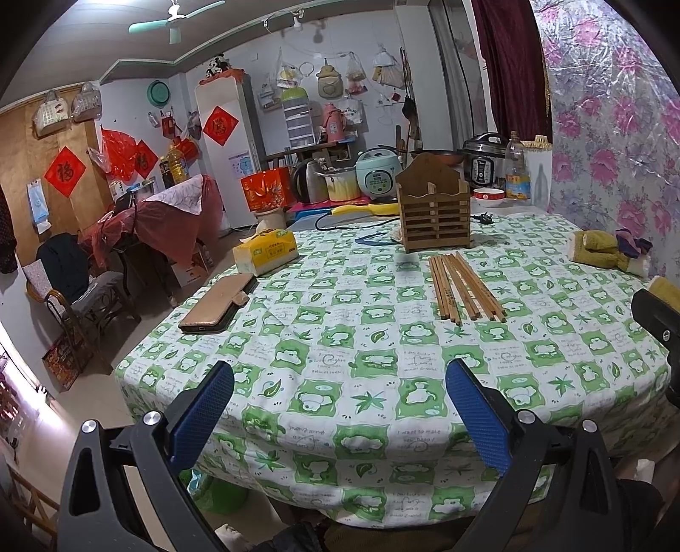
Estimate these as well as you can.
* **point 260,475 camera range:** 0.207 m.
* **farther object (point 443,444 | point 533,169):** Point 533,169.
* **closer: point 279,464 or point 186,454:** Point 186,454.
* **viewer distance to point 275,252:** 0.533 m.
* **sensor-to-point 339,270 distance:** 0.489 m.
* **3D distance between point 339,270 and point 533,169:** 1.039 m.
